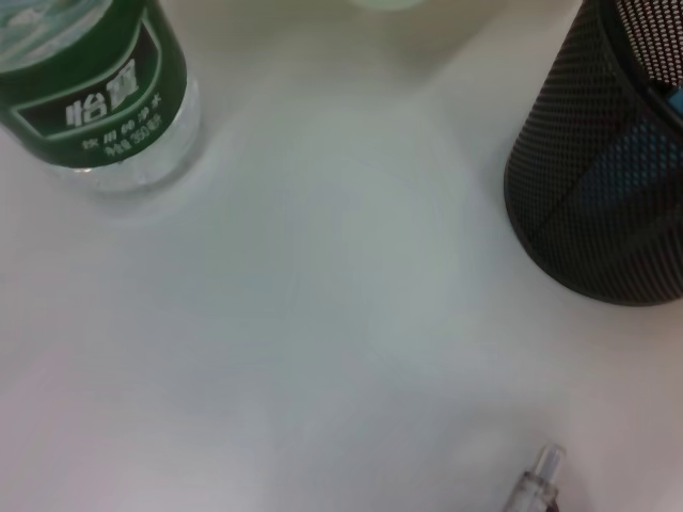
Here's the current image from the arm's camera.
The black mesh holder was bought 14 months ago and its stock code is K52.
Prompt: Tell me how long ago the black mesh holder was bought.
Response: The black mesh holder was bought 14 months ago.

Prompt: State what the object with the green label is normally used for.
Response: It is normally used for holding drinking water.

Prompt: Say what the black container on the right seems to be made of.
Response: It seems to be made of metal mesh.

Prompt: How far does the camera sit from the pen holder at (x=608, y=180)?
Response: ~14.7 cm

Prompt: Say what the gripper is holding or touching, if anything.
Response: Nothing visible

